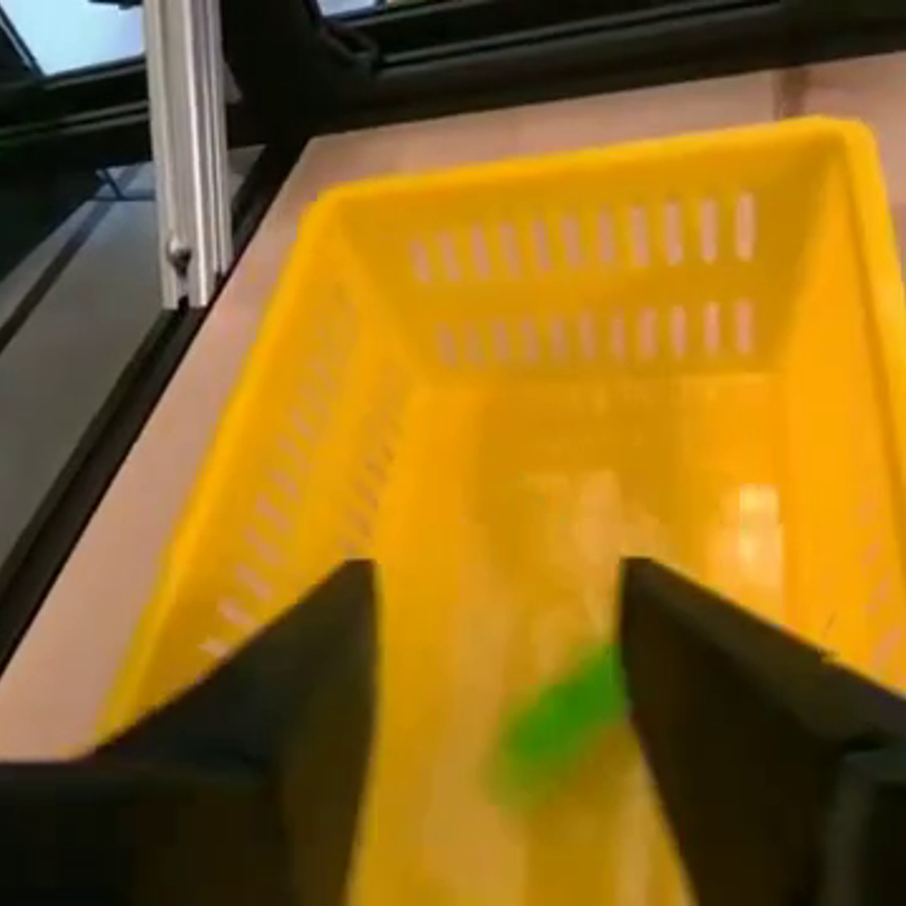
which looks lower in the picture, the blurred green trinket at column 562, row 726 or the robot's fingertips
the blurred green trinket at column 562, row 726
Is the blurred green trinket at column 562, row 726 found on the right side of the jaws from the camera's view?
yes
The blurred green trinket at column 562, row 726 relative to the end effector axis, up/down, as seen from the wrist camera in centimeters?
down by 4.8
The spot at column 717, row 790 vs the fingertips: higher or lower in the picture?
lower
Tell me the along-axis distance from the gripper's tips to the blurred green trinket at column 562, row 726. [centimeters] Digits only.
3.1
